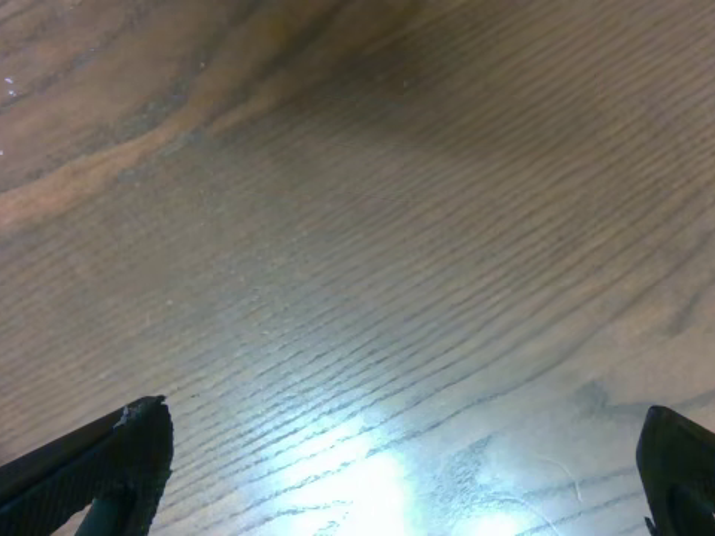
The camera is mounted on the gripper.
what's the real distance the spot at x=557, y=509 to the spot at x=644, y=73 Answer: about 21.1 cm
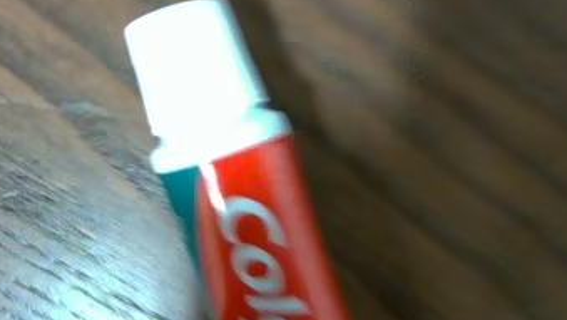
what's the real distance the spot at x=342, y=310 to the spot at x=407, y=170 Answer: about 3.0 cm
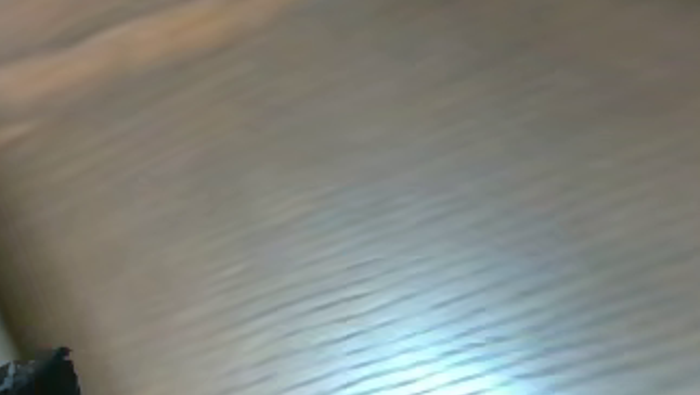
what's the real distance the spot at x=267, y=246 to the spot at x=98, y=380 Answer: about 8.4 cm
